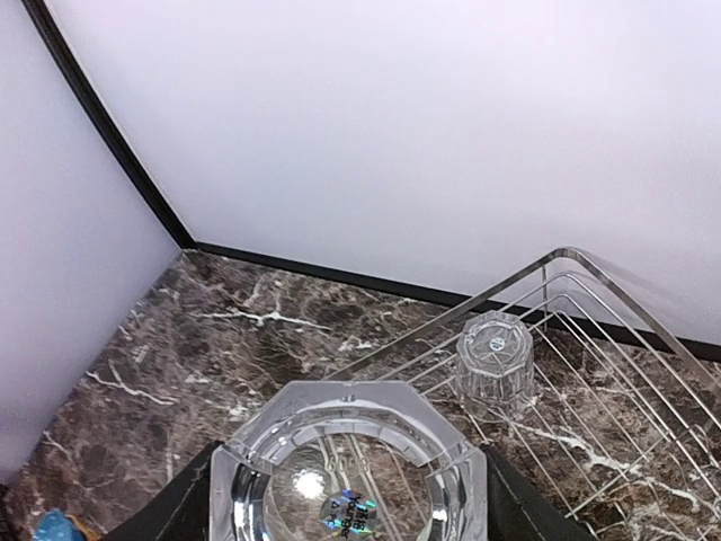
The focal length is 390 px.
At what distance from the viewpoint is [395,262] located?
54.0cm

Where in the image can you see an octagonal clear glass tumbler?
(349, 473)

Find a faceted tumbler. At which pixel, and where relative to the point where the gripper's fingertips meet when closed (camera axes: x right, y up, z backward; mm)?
(496, 358), offset (124, -22, -214)

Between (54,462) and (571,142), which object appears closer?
(571,142)

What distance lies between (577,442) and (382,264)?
1.163 ft

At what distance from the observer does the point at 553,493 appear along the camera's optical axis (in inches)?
11.67

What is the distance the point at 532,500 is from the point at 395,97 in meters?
0.352

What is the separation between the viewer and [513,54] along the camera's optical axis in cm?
25.5

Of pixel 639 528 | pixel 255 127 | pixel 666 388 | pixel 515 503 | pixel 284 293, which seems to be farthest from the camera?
pixel 284 293

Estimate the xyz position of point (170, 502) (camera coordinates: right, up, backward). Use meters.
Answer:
(-0.036, -0.046, -0.063)

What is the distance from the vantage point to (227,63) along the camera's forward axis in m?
0.401

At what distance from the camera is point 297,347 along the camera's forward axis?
52.3 cm

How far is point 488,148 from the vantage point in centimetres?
33.4

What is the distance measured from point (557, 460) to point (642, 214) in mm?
253

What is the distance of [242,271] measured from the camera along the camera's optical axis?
0.682 meters

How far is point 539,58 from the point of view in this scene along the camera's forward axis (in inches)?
9.68

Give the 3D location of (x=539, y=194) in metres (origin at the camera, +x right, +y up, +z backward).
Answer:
(0.185, 0.075, -0.342)

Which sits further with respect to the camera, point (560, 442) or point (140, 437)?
point (140, 437)

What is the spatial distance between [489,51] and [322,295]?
409mm
